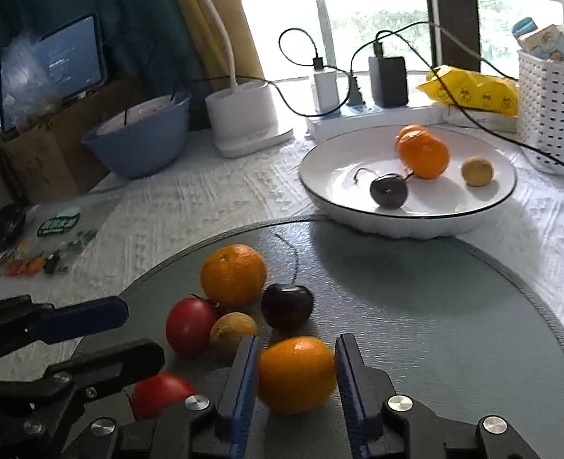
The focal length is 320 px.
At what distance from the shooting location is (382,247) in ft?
0.669

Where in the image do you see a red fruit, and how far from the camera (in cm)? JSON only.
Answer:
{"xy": [190, 326], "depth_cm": 15.5}

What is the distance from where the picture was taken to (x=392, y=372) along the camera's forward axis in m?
0.132

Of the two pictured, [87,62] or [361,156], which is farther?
[87,62]

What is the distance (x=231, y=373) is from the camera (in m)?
0.091

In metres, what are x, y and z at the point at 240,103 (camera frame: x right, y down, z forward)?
(-0.055, -0.166, 0.396)

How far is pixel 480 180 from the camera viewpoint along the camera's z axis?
220mm

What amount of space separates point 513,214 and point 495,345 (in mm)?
126

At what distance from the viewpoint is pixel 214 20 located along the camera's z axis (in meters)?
0.323

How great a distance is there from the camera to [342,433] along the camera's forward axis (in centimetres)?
11.4

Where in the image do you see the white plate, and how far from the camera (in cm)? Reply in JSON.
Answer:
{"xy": [337, 169], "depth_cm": 28.3}

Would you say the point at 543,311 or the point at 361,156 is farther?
the point at 361,156

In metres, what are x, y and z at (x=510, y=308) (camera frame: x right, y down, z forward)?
(0.127, 0.041, 0.139)

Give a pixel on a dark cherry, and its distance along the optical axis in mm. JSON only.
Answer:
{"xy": [288, 306], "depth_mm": 156}

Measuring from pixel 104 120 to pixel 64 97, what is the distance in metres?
0.132

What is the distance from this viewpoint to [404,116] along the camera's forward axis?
36.1cm

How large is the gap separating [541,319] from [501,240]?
0.070 metres

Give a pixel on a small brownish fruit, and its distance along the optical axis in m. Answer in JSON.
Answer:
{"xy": [232, 330], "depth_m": 0.149}

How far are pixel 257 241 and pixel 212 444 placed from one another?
18.0cm

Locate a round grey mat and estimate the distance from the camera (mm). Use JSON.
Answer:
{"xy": [482, 335], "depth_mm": 133}

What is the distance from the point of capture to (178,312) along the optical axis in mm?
161

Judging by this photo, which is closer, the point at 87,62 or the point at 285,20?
the point at 87,62
